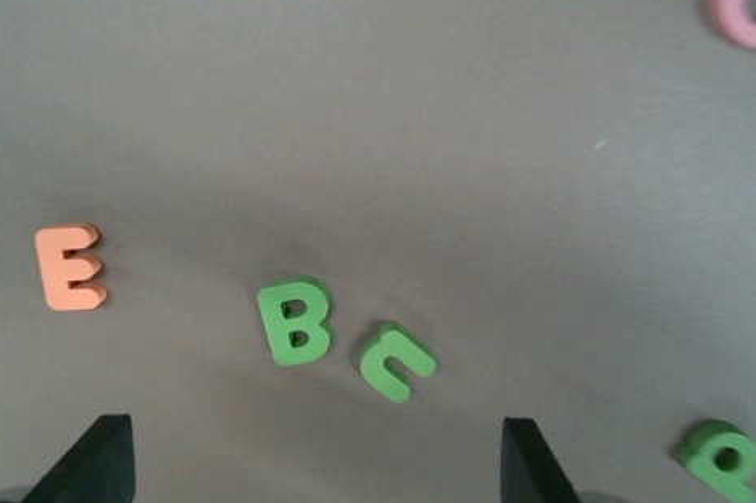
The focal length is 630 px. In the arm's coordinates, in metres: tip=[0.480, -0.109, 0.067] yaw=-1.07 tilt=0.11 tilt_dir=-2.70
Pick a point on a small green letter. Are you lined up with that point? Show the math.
Small green letter: at (376, 360)
Spot straight below the gripper: (330, 345)
Gap right in the image ≈ 0.017 m
Gap up in the image ≈ -0.007 m
Image right, in the arm's axes = (cos(yaw), sin(yaw)) = (cos(-1.07), sin(-1.07)) = (0.480, -0.877)
Image up, in the arm's axes = (-sin(yaw), cos(yaw)) = (0.877, 0.480)
Move = gap right × image right + gap up × image up = 0.017 × (0.480, -0.877) + (-0.007) × (0.877, 0.480) = (0.002, -0.018) m
Goal = tip + move = (0.480, -0.109) + (0.002, -0.018) = (0.482, -0.127) m
Distance to move = √(0.002² + (-0.018)²) = 0.018 m
Lined up (within 0.02 m)? 0.018 < 0.02, so yes
